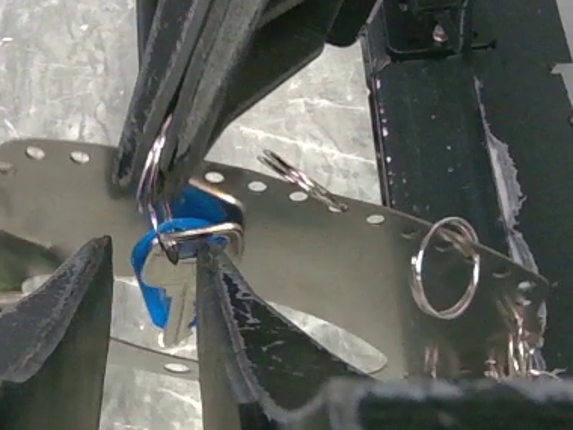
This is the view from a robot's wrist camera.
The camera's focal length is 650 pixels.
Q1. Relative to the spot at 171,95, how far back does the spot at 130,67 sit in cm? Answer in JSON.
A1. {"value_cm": 35.9}

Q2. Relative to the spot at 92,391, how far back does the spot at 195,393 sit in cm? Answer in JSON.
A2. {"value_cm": 25.4}

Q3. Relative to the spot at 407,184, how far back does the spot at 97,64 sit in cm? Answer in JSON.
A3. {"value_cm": 6.5}

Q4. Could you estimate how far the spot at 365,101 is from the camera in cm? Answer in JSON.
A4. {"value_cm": 44.6}

